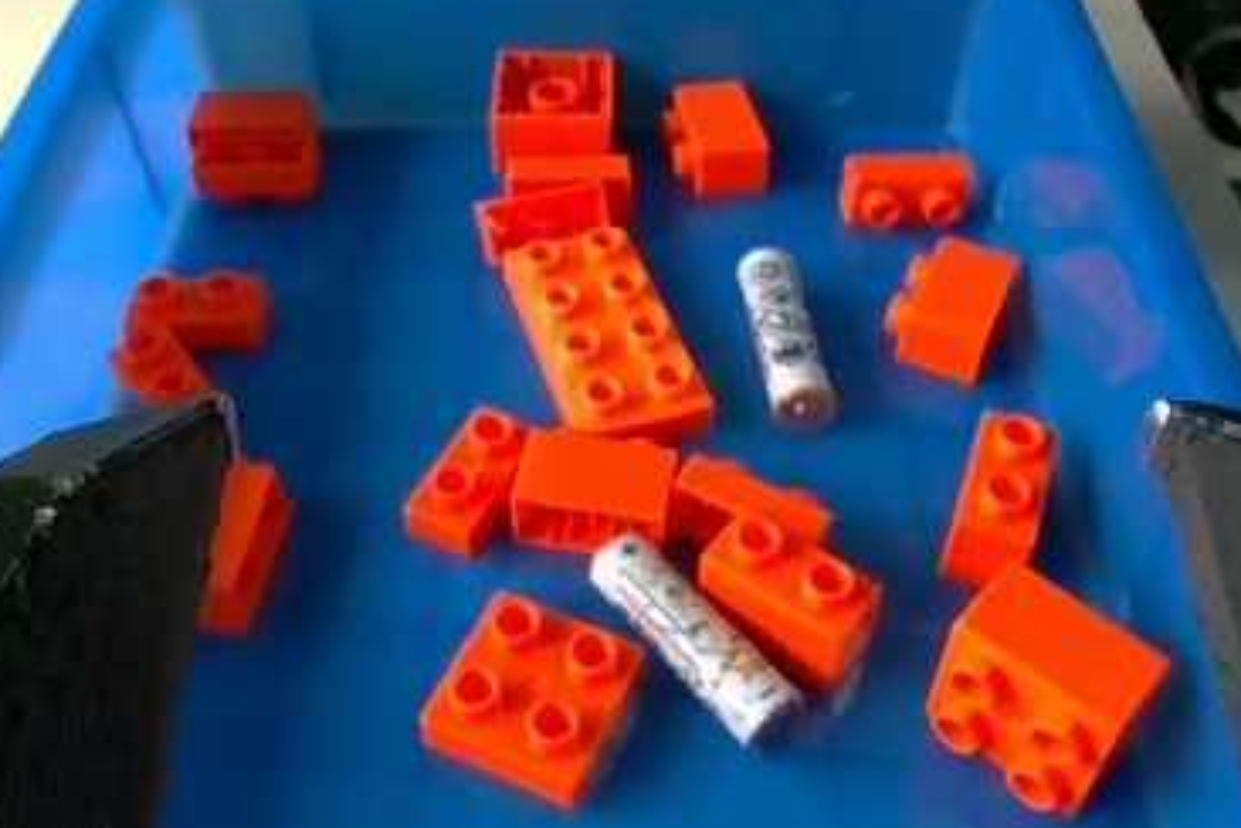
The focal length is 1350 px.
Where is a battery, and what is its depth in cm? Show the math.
Position in the image: (720, 666)
Edges: (601, 548), (781, 728)
Apparent size = √((781 − 601)² + (728 − 548)²) = 255 px
Real size ≈ 4.5 cm
Distance = focal length × real size ÷ apparent size = 1350 × 4.5 ÷ 255 = 23.8 cm
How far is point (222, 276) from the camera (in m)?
0.296
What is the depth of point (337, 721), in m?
0.233
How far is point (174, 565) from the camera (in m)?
0.085
